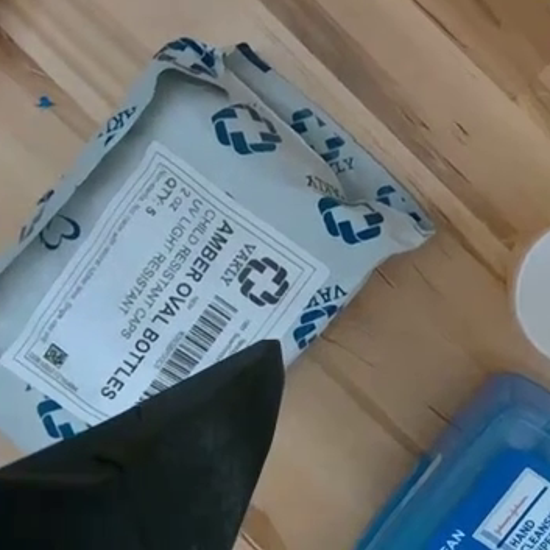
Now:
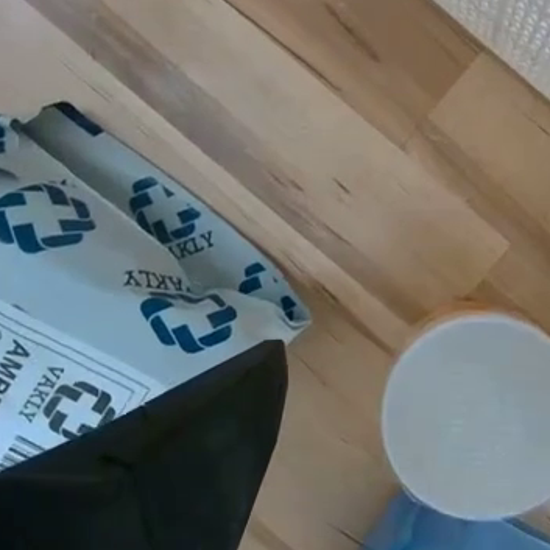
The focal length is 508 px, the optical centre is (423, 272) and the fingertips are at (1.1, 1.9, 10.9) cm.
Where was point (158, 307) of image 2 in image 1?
[330, 205]
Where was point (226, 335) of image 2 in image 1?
[376, 233]
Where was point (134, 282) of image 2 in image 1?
[313, 185]
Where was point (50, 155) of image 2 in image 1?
[243, 82]
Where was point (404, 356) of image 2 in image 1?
[528, 253]
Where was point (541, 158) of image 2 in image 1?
out of view
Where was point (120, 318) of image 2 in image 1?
[301, 211]
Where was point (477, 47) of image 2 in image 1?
out of view
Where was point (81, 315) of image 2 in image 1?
[274, 206]
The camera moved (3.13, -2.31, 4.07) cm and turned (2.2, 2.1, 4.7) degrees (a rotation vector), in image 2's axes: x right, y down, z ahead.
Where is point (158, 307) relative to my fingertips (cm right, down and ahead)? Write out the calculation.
Match in image 1: (330, 205)
Lens distortion: small
Corrected for the turn = (330, 205) rotated by (-2.2, -2.1, -4.7) degrees = (307, 233)
Disparity in x = 307 − 158 = 149 px
Pixels from centre = 307 − 423 = -116 px
Depth = (focal length × move right − pixels from centre × move ahead) / disparity = (508 × 3.13 − (-116) × 4.07) / 149 = (1590.04 − (-472.12)) / 149 = 2062.16 / 149 = 13.8 cm
Right of the camera = (x − centre x) × depth / focal length = (158 − 423) × 13.8 / 508 = -7.2 cm
Down from the camera = (y − centre y) × depth / focal length = (307 − 272) × 13.8 / 508 = 1.0 cm
Offset = (right, down, depth) − fingertips = (-7.2, 1.0, 13.8) − (1.1, 1.9, 10.9) = (-8.3, -0.9, 2.9) cm
If I closed now, would that point be between the fingertips? no
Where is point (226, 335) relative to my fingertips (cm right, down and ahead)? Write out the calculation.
Match in image 1: (376, 233)
Lens distortion: small
Corrected for the turn = (376, 233) rotated by (-2.2, -2.1, -4.7) degrees = (355, 257)
Disparity in x = 355 − 226 = 129 px
Pixels from centre = 355 − 423 = -68 px
Depth = (focal length × move right − pixels from centre × move ahead) / disparity = (508 × 3.13 − (-68) × 4.07) / 129 = (1590.04 − (-276.76)) / 129 = 1866.8 / 129 = 14.5 cm
Right of the camera = (x − centre x) × depth / focal length = (226 − 423) × 14.5 / 508 = -5.6 cm
Down from the camera = (y − centre y) × depth / focal length = (335 − 272) × 14.5 / 508 = 1.8 cm
Offset = (right, down, depth) − fingertips = (-5.6, 1.8, 14.5) − (1.1, 1.9, 10.9) = (-6.7, -0.1, 3.6) cm
If I closed now, would that point be between the fingertips? no
